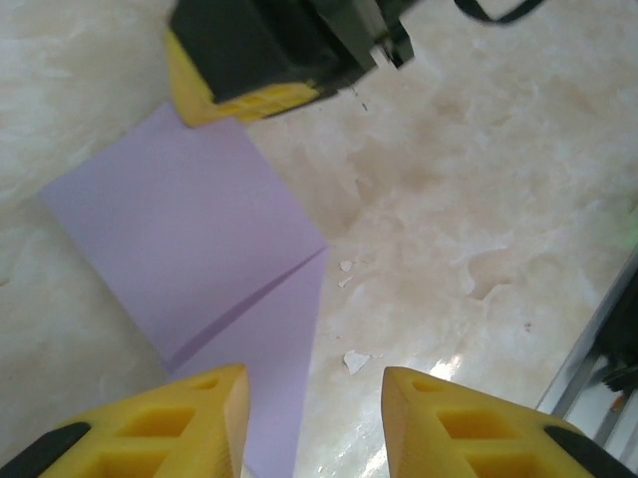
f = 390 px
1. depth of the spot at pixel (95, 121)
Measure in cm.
24.3
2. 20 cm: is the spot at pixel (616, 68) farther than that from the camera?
yes
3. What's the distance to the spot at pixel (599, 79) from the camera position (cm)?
34.2
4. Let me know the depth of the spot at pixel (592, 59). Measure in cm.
34.8
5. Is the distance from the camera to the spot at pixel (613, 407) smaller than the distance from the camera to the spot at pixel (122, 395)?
no
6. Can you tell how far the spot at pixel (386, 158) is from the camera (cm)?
27.5
